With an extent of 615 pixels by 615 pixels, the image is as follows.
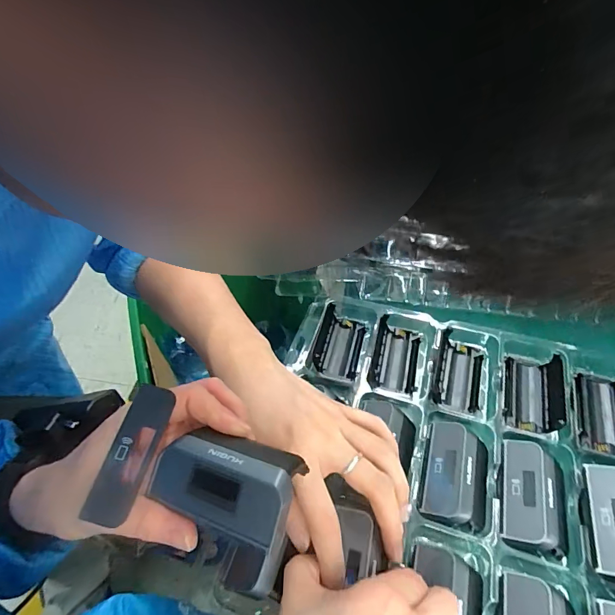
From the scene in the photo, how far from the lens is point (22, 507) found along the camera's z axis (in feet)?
0.77

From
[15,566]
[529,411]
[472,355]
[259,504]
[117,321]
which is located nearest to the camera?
[259,504]

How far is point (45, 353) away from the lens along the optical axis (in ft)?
1.79

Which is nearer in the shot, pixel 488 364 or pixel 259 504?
pixel 259 504

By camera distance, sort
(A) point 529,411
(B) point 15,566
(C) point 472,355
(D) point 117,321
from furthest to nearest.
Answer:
(D) point 117,321
(C) point 472,355
(A) point 529,411
(B) point 15,566

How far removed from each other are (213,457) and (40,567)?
6.36 inches

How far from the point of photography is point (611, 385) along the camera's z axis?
14.36 inches

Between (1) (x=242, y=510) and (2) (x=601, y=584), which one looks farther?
(2) (x=601, y=584)

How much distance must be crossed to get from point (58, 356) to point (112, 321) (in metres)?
0.97

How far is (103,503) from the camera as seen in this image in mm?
201

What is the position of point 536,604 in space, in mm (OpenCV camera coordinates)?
(142, 184, 252)

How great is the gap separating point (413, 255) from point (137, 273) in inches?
10.76

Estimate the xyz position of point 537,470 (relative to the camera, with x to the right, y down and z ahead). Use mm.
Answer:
(173, 123, 306)

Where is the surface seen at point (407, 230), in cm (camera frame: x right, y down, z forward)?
(9.9, -7.7, 40.3)

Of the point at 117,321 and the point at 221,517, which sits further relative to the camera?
the point at 117,321

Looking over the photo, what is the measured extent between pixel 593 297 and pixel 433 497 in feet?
0.94

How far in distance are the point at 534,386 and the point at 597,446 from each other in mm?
64

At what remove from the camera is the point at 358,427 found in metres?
0.29

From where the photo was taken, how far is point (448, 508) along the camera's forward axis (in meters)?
0.29

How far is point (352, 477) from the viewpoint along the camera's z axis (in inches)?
10.45

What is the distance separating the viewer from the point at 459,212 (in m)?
0.39

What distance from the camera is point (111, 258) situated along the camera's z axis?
377mm

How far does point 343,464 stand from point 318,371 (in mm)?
123
